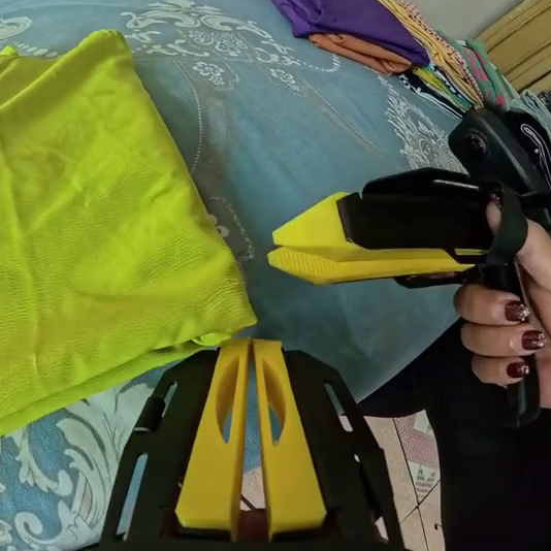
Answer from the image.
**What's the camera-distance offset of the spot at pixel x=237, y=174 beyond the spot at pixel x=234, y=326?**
4 inches

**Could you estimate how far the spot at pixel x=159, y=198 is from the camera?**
8 inches

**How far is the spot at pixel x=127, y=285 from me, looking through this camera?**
7 inches

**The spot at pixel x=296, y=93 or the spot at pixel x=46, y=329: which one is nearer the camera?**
the spot at pixel x=46, y=329

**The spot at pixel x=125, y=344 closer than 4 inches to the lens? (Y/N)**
N

